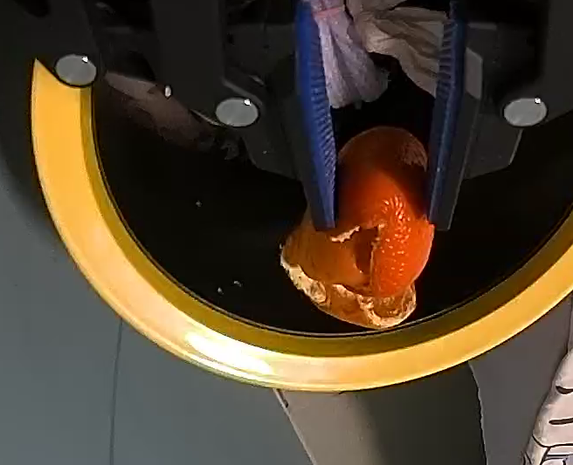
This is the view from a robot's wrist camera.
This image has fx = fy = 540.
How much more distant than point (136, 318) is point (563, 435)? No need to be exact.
265mm
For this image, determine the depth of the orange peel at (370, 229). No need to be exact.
125mm
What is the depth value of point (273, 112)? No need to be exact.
90mm
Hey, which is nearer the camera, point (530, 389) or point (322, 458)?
point (530, 389)
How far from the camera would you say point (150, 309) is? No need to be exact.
225mm
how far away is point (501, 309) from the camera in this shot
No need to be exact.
261mm
